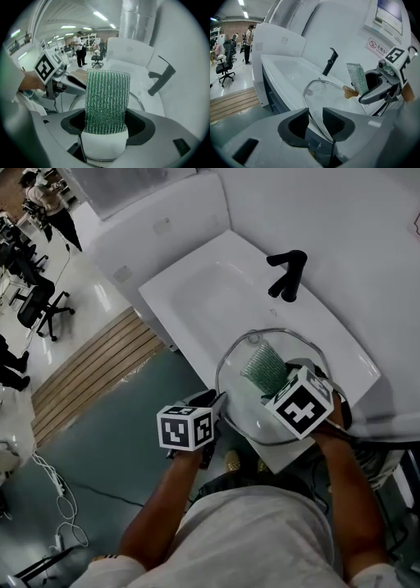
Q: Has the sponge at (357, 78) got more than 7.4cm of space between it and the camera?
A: yep
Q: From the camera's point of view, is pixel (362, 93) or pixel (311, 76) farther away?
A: pixel (311, 76)
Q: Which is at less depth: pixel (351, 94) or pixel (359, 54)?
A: pixel (351, 94)
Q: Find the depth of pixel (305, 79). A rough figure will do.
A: 42cm
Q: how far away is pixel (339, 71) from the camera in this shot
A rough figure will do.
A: 44cm
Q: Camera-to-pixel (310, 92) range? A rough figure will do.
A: 31cm
